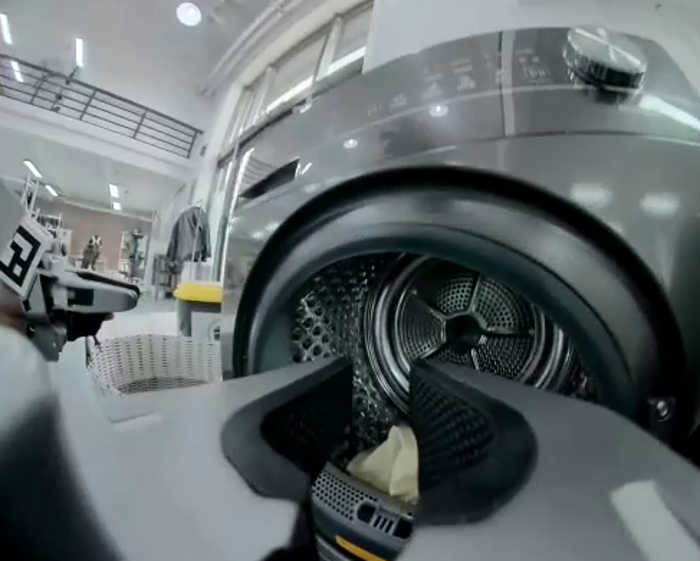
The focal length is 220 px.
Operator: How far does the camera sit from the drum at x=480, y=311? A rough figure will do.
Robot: 49 cm
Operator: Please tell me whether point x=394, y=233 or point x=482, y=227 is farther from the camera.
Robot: point x=394, y=233
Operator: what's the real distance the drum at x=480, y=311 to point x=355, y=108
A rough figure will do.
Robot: 52 cm
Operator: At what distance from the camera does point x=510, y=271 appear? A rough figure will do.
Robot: 10 cm
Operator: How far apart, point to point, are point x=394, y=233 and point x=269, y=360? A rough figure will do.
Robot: 24 cm
